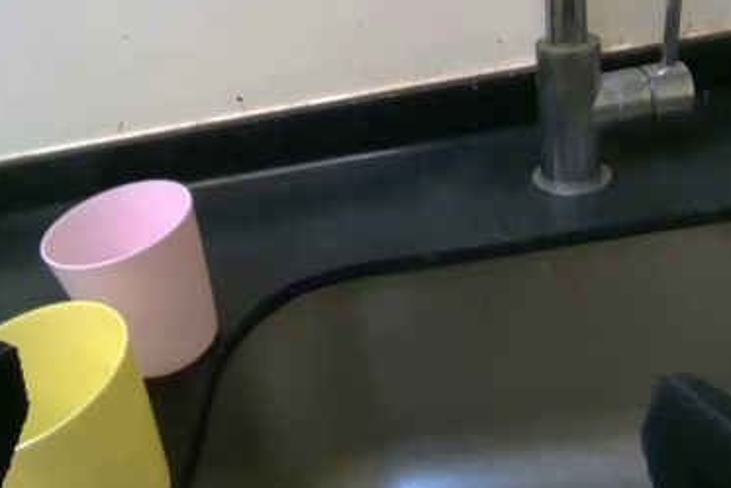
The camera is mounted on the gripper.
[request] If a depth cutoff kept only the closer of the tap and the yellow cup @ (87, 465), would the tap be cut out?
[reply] yes
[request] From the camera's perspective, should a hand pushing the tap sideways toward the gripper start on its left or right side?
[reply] right
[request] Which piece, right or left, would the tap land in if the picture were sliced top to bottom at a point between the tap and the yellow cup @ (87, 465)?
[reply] right
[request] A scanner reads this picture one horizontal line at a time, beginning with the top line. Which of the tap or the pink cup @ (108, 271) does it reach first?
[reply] the tap
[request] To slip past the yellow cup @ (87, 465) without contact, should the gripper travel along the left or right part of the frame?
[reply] right
